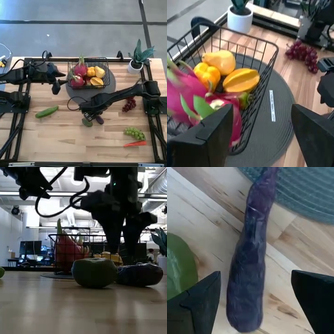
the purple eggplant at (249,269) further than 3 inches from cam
Yes.

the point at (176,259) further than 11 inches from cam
No.

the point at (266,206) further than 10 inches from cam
No.

